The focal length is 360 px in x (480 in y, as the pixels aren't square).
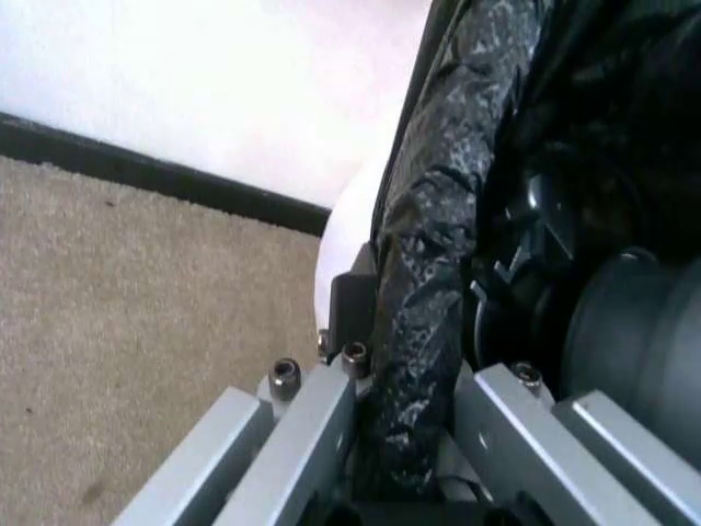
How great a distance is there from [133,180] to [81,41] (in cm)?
15.9

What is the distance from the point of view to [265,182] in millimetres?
566

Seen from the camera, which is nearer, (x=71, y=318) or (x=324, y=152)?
(x=71, y=318)

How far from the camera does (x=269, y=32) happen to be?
0.406 meters

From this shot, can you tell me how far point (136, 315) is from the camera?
0.452 m

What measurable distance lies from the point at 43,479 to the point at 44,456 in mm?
17

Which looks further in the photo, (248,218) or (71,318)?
(248,218)

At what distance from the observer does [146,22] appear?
378 millimetres

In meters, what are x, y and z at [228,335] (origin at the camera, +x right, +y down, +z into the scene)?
(-0.172, 0.077, 0.501)

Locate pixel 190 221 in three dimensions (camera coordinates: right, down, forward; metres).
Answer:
(-0.246, -0.047, 0.543)

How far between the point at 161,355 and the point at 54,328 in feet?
0.378

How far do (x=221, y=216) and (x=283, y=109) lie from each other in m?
0.182

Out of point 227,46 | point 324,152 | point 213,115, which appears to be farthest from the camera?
point 324,152

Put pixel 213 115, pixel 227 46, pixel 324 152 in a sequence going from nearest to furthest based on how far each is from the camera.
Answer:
pixel 227 46 < pixel 213 115 < pixel 324 152

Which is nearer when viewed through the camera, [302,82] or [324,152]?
[302,82]

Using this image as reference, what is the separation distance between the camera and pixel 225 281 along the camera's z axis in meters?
0.534

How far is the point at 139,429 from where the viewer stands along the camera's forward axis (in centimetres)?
40.1

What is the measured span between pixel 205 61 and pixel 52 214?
0.252 metres

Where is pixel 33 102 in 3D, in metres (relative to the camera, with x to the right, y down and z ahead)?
(-0.377, -0.143, 0.417)

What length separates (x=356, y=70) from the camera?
0.457 meters

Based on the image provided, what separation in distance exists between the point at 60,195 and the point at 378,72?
1.435 ft

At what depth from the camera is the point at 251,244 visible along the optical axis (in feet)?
1.912

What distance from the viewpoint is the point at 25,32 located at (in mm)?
366
